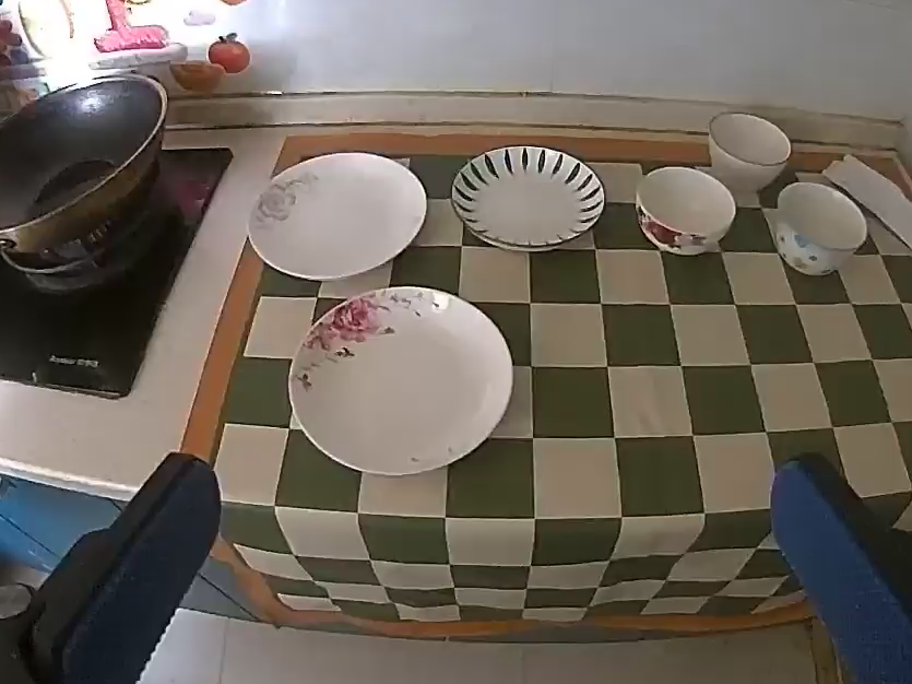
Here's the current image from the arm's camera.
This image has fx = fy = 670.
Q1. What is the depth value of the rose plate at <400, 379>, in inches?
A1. 25.2

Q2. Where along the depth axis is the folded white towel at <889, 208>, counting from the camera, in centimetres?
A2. 80.3

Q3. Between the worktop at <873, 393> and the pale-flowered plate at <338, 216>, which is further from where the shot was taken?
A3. pale-flowered plate

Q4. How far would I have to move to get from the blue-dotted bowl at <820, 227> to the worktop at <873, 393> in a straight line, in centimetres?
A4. 22.2

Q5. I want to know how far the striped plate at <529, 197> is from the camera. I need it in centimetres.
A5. 82.5

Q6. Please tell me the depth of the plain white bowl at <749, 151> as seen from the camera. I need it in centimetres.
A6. 85.2

